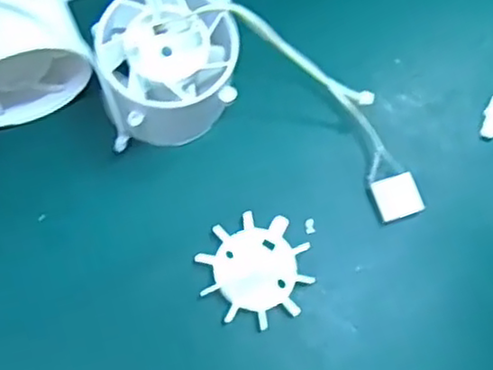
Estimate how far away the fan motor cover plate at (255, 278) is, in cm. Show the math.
Edges: (194, 257), (315, 280)
Real size ≈ 4.5 cm
Size in pixels = sqrt((315 - 194)^2 + (280 - 257)^2) = 123 px
Focal length ≈ 670 px
Depth = focal length * real size / size in pixels = 670 * 4.5 / 123 = 24.5 cm
